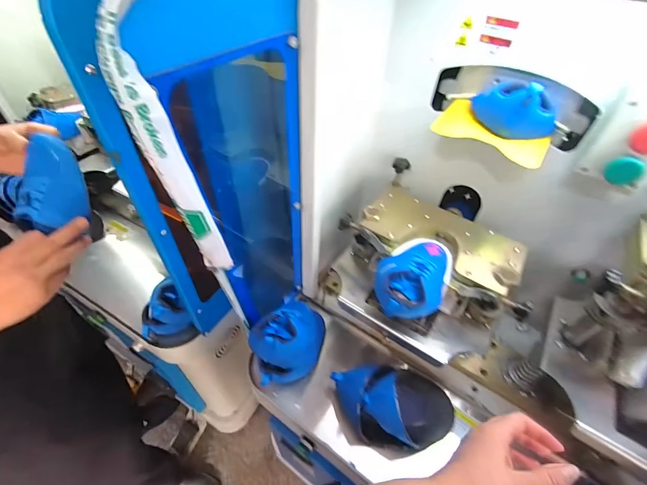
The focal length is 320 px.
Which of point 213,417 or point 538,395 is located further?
point 213,417

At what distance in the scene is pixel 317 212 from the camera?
0.762 m

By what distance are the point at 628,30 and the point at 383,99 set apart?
394 mm

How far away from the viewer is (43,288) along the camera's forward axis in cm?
44.2

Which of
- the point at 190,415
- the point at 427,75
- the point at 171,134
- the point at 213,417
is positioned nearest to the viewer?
the point at 171,134

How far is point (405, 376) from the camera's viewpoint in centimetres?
60.0

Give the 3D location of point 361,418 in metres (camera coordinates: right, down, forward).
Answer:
(0.064, 0.301, 0.545)

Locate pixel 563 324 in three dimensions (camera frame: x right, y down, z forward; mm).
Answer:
(396, 135, 525)

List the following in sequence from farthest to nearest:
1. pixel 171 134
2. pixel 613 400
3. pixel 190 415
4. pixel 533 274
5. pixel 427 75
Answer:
pixel 190 415 → pixel 533 274 → pixel 427 75 → pixel 613 400 → pixel 171 134

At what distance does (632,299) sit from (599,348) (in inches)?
5.00

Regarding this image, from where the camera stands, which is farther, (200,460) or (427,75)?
(200,460)

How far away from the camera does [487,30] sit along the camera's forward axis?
471 millimetres

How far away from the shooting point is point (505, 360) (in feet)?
2.150

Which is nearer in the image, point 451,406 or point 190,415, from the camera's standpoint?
point 451,406

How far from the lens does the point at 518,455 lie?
0.359 m

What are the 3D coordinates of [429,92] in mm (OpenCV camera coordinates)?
(189, -268, 569)

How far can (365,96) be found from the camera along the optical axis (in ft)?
2.034

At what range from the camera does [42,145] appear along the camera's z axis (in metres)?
0.463

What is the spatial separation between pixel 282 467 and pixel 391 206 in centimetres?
111.0

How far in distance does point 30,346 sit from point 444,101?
88.3cm

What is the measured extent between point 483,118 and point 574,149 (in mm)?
164

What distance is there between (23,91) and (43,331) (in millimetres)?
691

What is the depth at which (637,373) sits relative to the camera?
444mm
